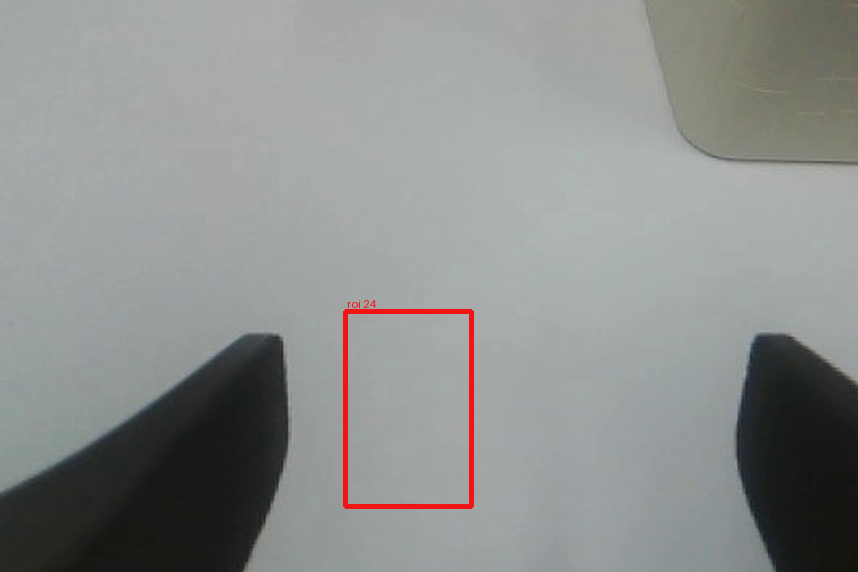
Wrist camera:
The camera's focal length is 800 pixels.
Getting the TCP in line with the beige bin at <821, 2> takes 0.15m right and 0.02m up.
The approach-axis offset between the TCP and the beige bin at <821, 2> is 0.28m.
